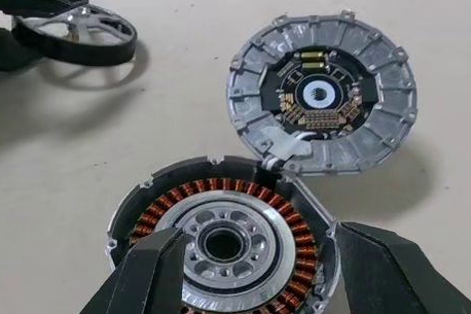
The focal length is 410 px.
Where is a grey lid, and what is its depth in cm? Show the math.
Location: (368, 143)
Edges: (228, 102), (415, 86)
Size in the image = √((415 - 228)² + (102 - 86)²) = 188 px
Physical size ≈ 9.2 cm
Depth = focal length · physical size / size in the image = 410 · 9.2 / 188 = 20.1 cm
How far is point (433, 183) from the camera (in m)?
0.23
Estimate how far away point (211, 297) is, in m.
0.15
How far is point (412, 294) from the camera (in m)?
0.07
